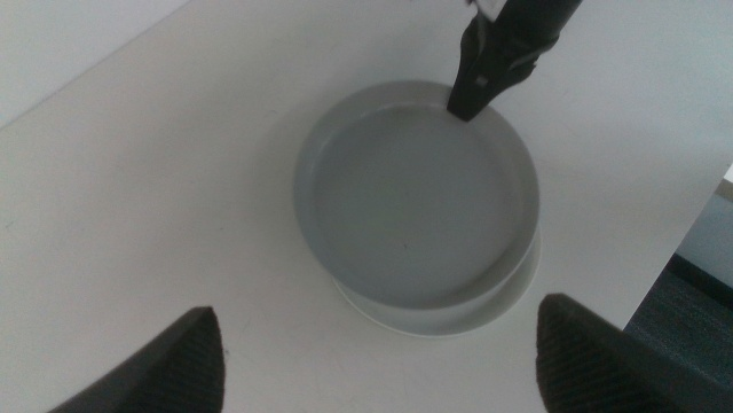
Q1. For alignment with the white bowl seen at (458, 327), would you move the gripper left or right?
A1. right

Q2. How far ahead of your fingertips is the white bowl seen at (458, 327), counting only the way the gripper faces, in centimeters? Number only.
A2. 25.5

